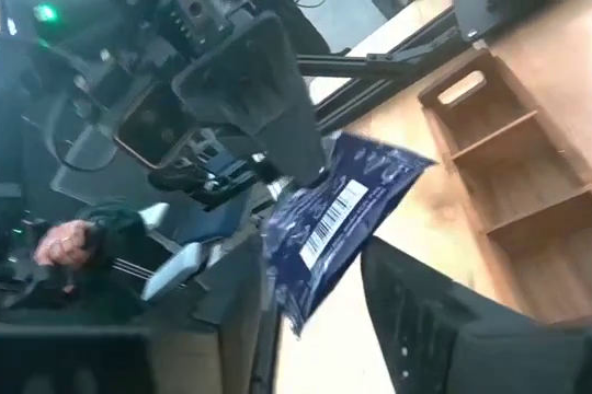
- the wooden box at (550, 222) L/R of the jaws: right
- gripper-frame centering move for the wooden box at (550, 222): right by 6.6 inches; down by 1.7 inches
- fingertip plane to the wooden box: 4.6 inches
